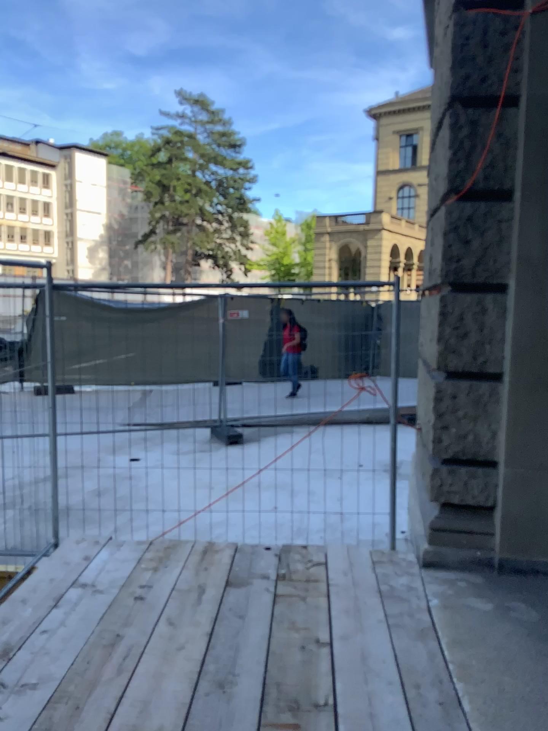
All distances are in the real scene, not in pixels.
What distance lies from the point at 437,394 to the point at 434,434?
237mm

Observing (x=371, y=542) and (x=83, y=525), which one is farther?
(x=371, y=542)

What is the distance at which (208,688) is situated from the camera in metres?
2.43

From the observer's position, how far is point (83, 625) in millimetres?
2883

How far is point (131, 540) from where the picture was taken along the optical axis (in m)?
3.88

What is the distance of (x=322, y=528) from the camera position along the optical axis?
489 cm

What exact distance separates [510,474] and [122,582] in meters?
2.23

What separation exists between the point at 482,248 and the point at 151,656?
2673mm

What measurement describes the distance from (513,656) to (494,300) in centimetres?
181

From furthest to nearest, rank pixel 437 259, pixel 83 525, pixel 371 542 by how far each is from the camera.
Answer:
pixel 371 542
pixel 83 525
pixel 437 259

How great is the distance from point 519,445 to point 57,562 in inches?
107

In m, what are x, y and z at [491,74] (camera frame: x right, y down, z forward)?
(1.19, -1.55, 3.31)

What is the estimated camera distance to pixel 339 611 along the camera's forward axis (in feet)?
10.0

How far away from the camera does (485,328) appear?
3424 millimetres

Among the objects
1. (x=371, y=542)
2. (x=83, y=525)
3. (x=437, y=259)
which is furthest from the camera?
(x=371, y=542)

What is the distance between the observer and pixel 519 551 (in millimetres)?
3428

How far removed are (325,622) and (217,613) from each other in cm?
54

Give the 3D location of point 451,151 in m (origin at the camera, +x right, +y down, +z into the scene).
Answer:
(1.01, -1.17, 3.42)

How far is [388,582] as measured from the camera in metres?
3.37

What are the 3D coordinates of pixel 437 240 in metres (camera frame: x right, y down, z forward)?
(0.94, -0.68, 3.48)

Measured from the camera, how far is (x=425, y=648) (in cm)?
272
